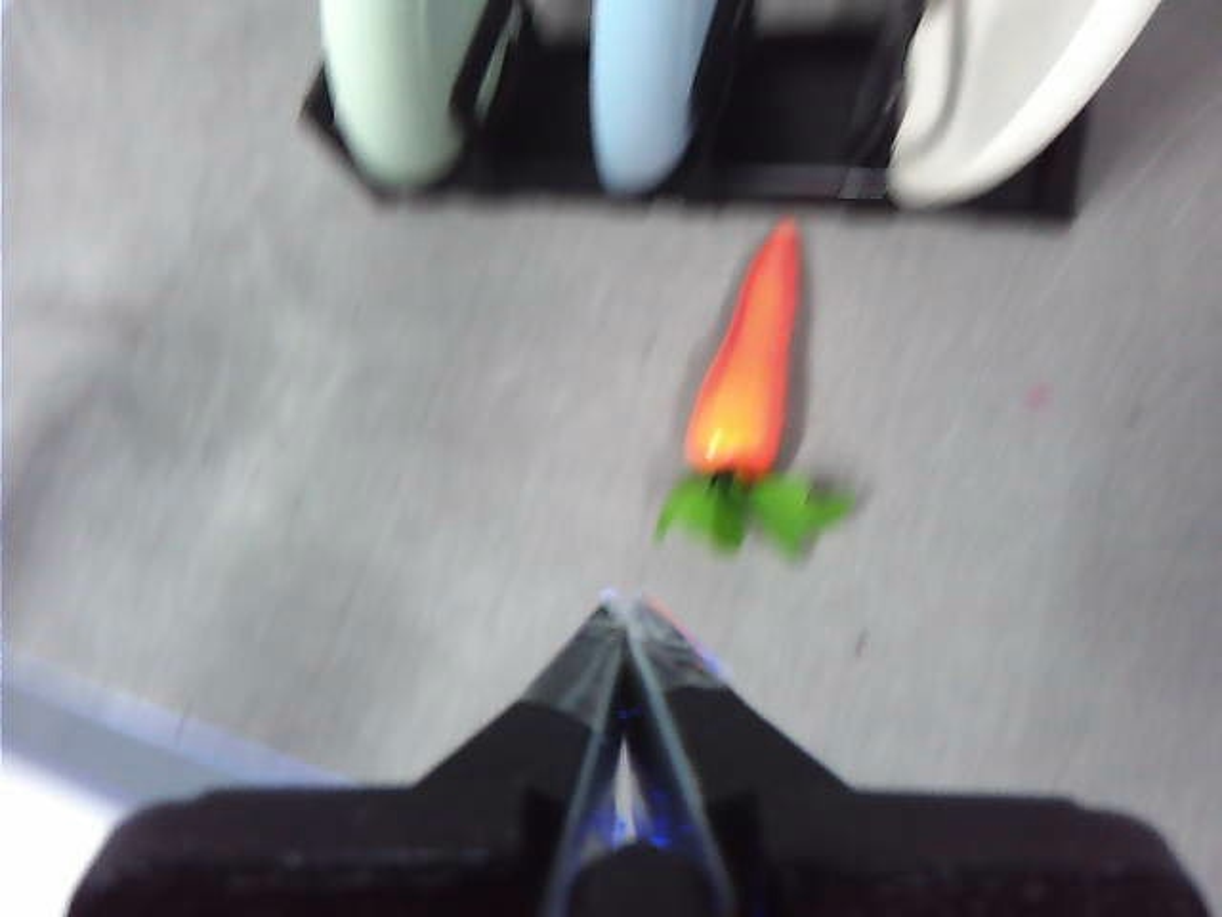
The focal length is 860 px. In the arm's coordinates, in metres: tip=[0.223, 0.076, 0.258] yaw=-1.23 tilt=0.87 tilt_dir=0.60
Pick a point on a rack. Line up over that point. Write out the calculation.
Rack: pixel (802, 184)
Spot straight below the gripper: (794, 786)
Offset right in the image ≈ 0.028 m
Offset up in the image ≈ 0.277 m
Image right, in the arm's axes = (cos(yaw), sin(yaw)) = (cos(-1.23), sin(-1.23)) = (0.334, -0.942)
Image up, in the arm's axes = (-sin(yaw), cos(yaw)) = (0.942, 0.334)
Move = offset right × image right + offset up × image up = 0.028 × (0.334, -0.942) + 0.277 × (0.942, 0.334) = (0.270, 0.066) m
Goal = tip + move = (0.223, 0.076) + (0.270, 0.066) = (0.493, 0.142) m
Distance to move = √(0.270² + 0.066²) = 0.278 m
Lined up before the move (within 0.02 m)? 0.278 ≥ 0.02, so no
